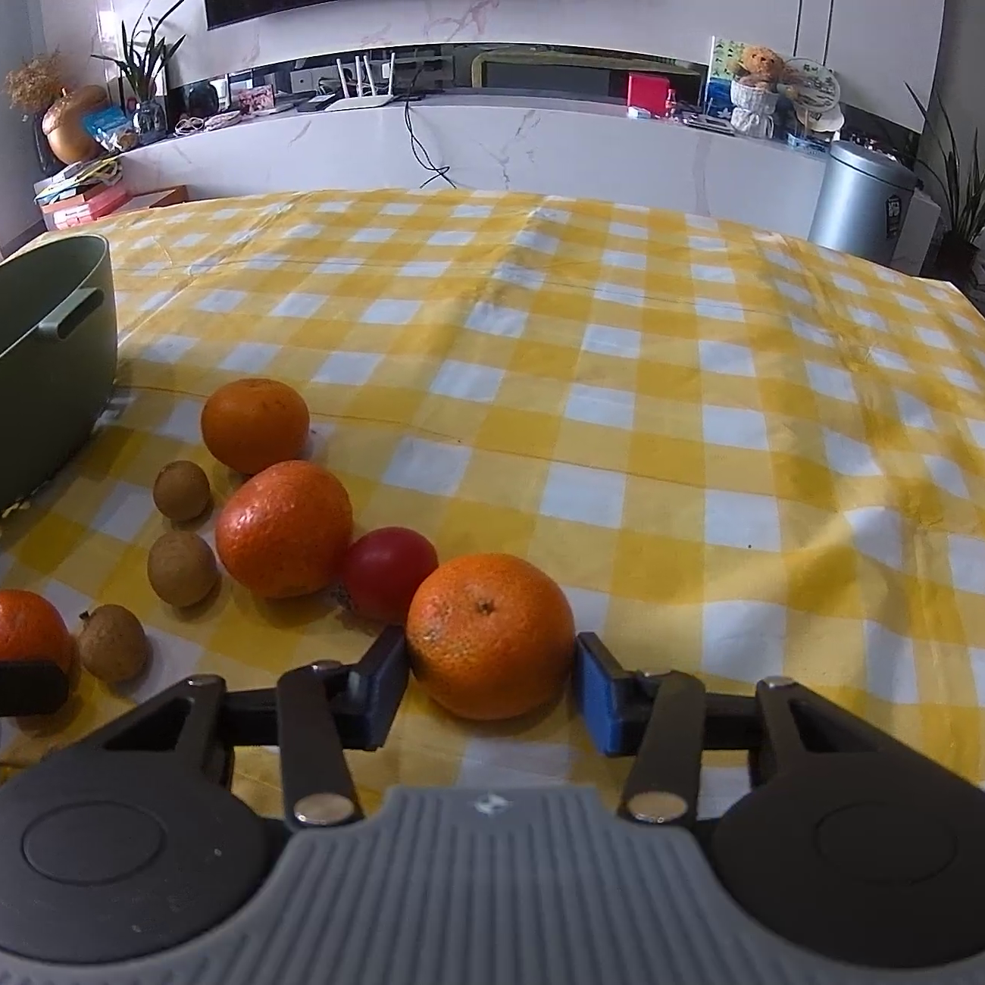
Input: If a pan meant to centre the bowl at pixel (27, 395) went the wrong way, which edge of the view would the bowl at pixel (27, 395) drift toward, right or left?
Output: Left
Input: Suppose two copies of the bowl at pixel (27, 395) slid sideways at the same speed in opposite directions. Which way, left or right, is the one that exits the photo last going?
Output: Right
